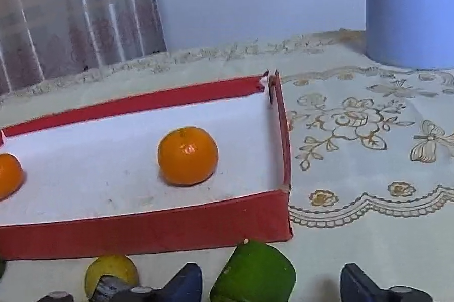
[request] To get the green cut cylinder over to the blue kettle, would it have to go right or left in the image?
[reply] right
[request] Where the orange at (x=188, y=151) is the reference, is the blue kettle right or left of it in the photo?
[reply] right
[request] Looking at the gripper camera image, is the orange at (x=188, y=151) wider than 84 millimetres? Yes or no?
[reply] no
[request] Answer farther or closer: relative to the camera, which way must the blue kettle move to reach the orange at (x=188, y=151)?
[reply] closer
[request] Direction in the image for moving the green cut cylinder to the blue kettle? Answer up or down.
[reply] up
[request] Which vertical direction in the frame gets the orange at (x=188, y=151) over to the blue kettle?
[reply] up
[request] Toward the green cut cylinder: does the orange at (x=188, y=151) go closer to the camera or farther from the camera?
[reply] closer
